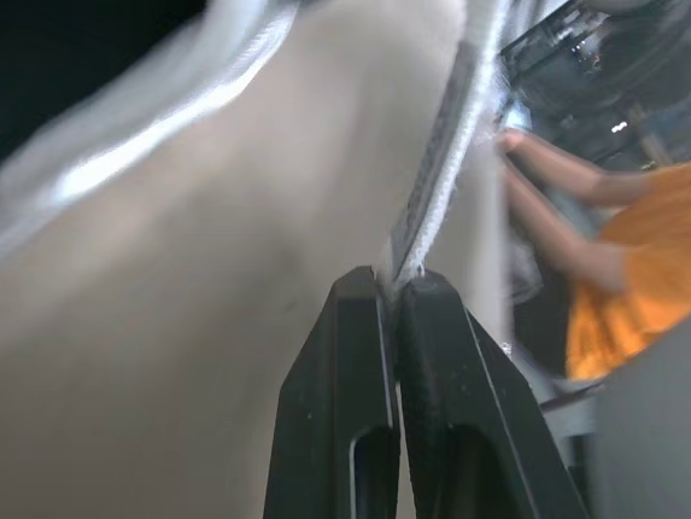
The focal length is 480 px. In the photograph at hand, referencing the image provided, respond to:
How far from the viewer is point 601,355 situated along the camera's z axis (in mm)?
935

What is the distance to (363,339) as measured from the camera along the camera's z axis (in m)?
0.068

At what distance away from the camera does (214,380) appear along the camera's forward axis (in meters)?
0.104

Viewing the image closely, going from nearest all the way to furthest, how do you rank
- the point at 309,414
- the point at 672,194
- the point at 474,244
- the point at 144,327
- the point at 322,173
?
the point at 309,414, the point at 144,327, the point at 322,173, the point at 474,244, the point at 672,194

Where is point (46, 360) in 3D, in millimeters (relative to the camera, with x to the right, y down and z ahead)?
(-53, 18, 84)

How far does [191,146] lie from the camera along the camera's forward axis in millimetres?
127

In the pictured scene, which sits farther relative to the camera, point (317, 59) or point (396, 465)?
point (317, 59)

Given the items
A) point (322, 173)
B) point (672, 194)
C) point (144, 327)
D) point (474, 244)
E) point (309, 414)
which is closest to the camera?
point (309, 414)

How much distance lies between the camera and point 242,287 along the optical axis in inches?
4.78

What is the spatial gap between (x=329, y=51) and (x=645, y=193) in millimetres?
1015

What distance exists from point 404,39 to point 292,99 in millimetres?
145

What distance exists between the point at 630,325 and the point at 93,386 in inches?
39.75

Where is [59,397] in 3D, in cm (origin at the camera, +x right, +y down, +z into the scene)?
(-5.0, 2.4, 8.3)

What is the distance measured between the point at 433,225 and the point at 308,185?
8.7 cm

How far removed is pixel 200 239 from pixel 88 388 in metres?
0.044

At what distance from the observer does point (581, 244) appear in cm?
93.5

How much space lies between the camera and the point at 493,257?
0.827ft

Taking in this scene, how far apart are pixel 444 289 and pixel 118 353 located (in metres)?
0.064

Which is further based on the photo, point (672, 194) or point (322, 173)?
point (672, 194)

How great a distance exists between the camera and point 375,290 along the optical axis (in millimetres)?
77

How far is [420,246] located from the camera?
80 millimetres

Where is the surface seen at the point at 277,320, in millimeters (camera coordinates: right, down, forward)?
(-18, 16, 125)

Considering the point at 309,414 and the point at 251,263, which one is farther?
the point at 251,263
